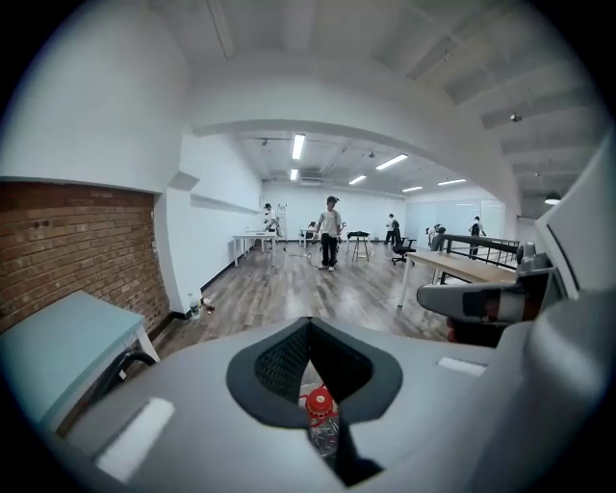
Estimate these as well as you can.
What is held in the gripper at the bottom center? A clear bottle with a red cap
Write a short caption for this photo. Gripper's view of people in a bright workspace
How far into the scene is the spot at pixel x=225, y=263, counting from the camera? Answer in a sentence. The camera sees the spot at pixel x=225, y=263 at a depth of 2.85 meters.
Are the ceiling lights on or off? On
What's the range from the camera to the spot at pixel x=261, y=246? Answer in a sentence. The distance between the camera and the spot at pixel x=261, y=246 comes out to 5.48 meters.
